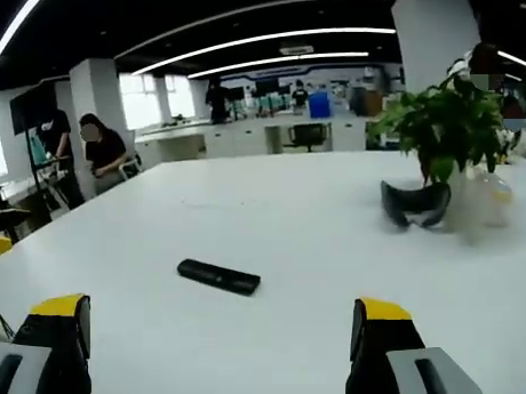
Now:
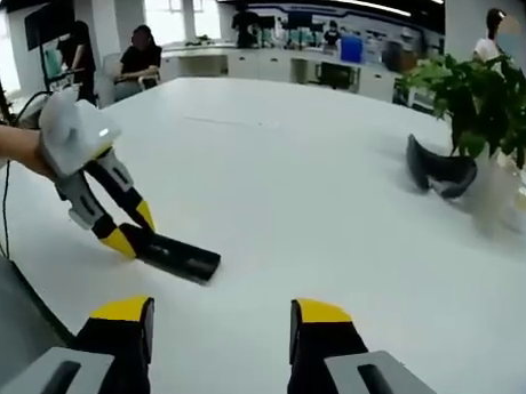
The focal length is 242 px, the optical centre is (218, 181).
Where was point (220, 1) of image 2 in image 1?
[191, 78]
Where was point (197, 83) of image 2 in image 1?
[178, 169]
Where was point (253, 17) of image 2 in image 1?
[223, 91]
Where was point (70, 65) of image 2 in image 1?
[54, 153]
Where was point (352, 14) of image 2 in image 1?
[315, 68]
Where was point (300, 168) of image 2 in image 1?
[284, 238]
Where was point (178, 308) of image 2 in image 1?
[192, 377]
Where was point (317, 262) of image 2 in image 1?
[310, 318]
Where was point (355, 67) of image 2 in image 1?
[325, 123]
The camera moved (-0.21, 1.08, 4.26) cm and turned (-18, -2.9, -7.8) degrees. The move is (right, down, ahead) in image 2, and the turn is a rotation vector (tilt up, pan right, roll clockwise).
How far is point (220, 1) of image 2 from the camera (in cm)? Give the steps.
Same point in image 1: (191, 78)
Lens distortion: too large to triangulate
Depth: about 443.7 cm
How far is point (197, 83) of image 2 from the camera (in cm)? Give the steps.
Same point in image 1: (178, 169)
Lens distortion: too large to triangulate
Depth: about 109.0 cm
